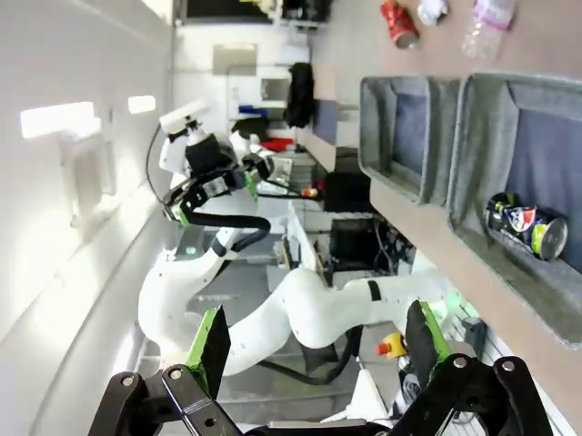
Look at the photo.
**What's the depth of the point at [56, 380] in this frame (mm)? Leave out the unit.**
1774

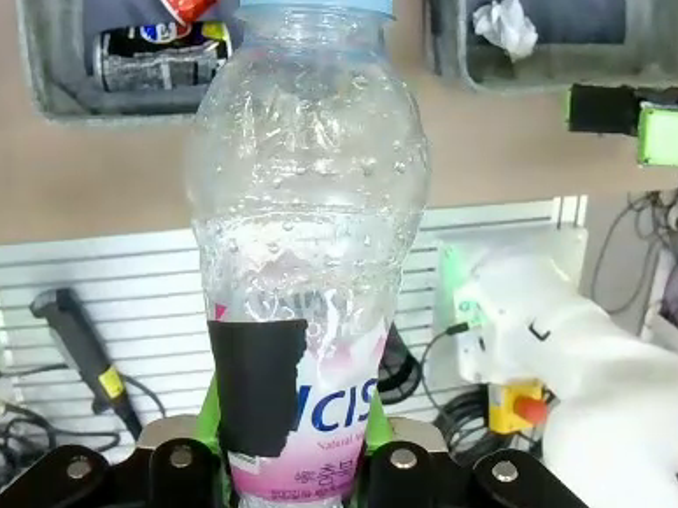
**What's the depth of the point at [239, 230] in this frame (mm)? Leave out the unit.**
106

